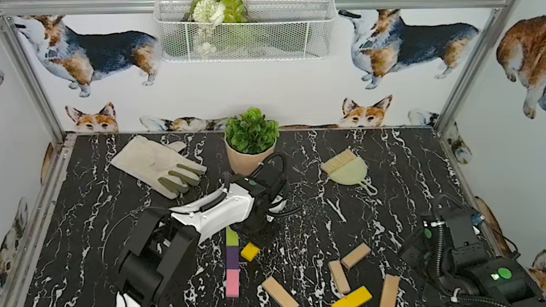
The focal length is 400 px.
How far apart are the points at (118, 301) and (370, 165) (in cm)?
81.1
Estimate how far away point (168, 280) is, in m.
0.56
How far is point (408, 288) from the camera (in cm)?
92.0
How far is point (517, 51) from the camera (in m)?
0.96
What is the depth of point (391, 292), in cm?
91.0
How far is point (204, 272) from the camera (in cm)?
94.8
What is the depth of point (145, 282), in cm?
57.3
